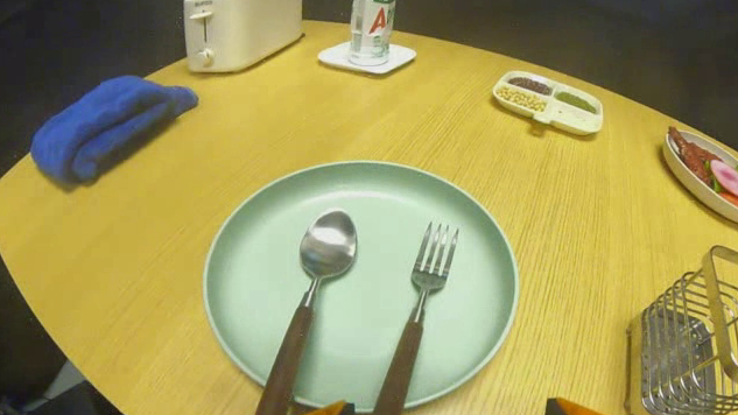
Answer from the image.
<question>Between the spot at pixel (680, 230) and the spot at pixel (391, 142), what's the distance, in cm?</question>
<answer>33.9 centimeters</answer>
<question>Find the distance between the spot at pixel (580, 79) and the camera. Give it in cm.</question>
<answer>60.8 centimeters</answer>
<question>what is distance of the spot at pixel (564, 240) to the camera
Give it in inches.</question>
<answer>12.0 inches</answer>
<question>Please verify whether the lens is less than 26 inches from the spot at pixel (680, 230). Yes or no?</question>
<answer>yes</answer>
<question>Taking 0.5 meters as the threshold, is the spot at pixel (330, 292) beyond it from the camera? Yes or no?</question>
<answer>no</answer>
